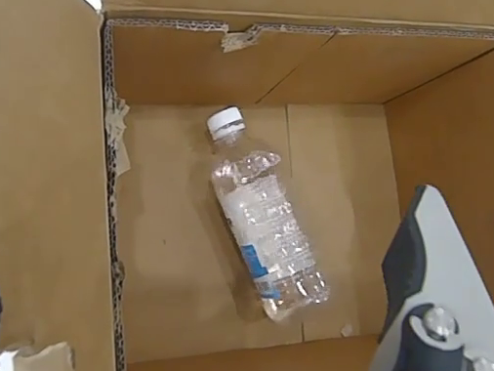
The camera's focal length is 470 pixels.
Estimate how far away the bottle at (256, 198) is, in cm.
39.5
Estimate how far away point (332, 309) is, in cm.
42.2
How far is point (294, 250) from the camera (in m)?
0.393
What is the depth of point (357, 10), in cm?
29.9
